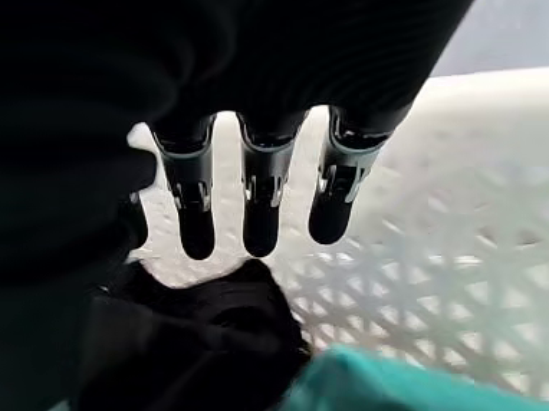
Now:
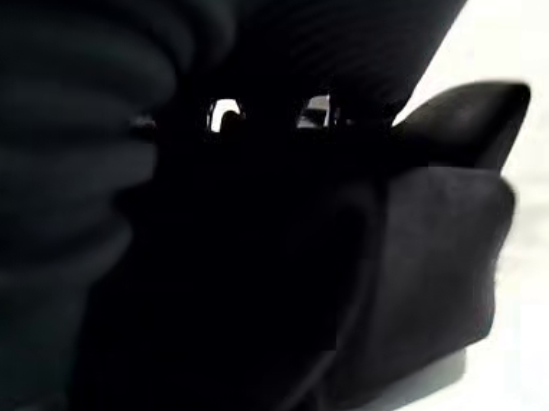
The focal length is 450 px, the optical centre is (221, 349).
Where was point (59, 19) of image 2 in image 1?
on the gripper
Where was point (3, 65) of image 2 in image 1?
on the gripper
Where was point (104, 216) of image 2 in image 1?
on the gripper
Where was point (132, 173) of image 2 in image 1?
on the gripper
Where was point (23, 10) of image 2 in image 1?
on the gripper
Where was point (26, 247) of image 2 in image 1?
on the gripper
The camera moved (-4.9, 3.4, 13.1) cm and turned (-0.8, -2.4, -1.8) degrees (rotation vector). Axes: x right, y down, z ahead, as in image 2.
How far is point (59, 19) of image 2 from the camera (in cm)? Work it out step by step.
In image 1: it moves with the camera, so can't triangulate
Estimated depth ~ 4.2 cm
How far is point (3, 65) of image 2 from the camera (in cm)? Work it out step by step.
In image 1: it moves with the camera, so can't triangulate
Estimated depth ~ 4.1 cm
